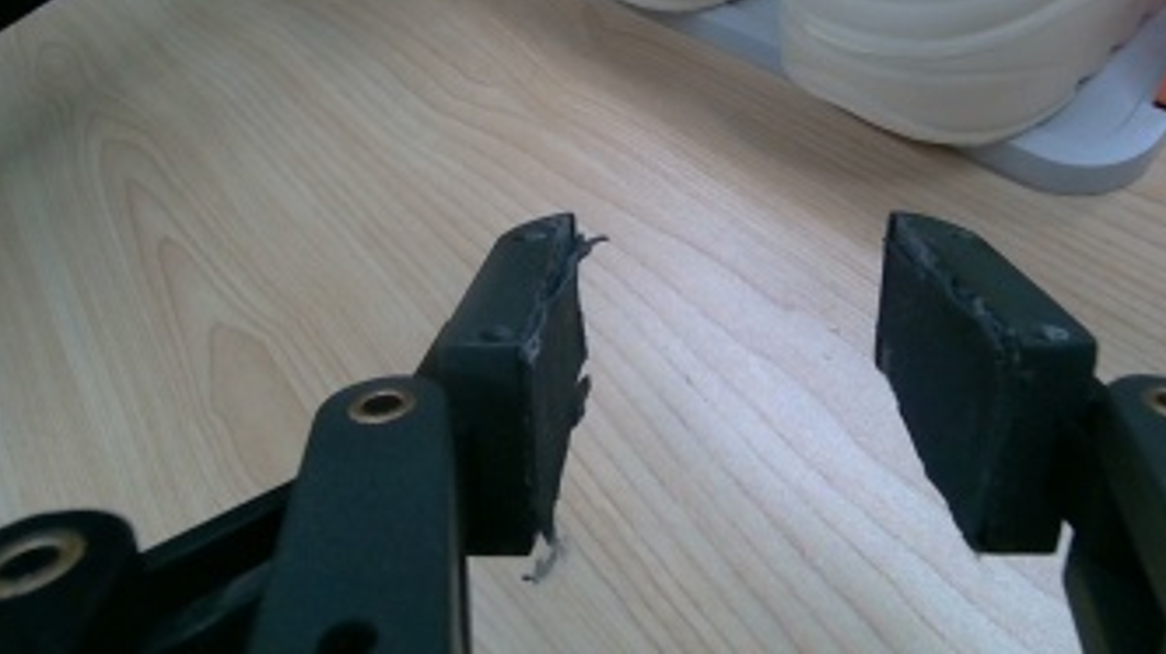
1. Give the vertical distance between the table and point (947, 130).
Measured up from the table, point (947, 130) is at 25 mm.
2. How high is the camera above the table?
The camera is 185 mm above the table.
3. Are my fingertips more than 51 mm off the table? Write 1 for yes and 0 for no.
1
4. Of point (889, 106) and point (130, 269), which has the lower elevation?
The one that's lower is point (130, 269).
